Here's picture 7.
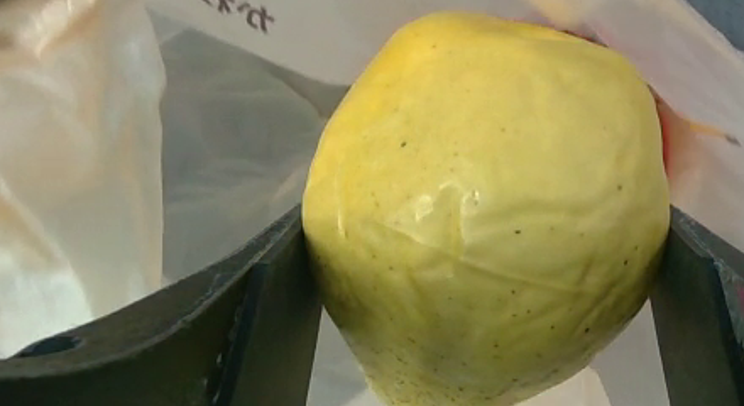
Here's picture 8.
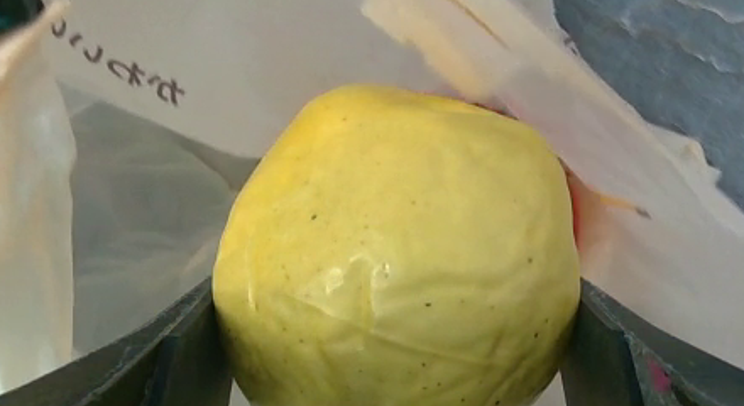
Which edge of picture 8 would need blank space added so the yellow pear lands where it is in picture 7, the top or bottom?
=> bottom
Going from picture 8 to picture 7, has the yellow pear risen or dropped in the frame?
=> risen
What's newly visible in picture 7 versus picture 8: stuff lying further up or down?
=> down
